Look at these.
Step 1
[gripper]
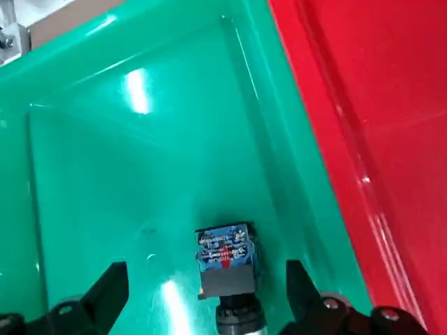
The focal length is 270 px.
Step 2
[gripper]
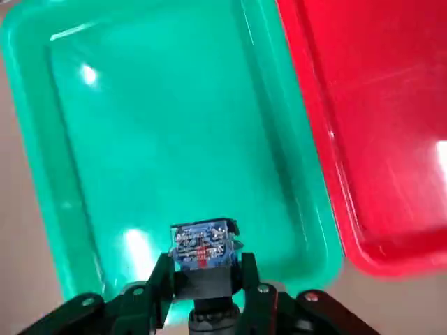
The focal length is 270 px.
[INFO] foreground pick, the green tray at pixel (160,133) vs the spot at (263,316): The spot at (263,316).
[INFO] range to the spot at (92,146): 0.287 m.
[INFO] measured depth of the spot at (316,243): 0.247 m.
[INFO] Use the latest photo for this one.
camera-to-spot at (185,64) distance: 0.275 m.
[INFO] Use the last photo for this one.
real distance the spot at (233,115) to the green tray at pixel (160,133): 0.076 m.
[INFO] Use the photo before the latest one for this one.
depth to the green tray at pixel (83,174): 0.230 m.
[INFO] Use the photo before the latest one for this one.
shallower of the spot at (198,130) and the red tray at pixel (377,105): The red tray at pixel (377,105).
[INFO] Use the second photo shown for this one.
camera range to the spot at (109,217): 0.286 m.
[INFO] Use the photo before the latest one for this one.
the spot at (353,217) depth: 0.144 m.
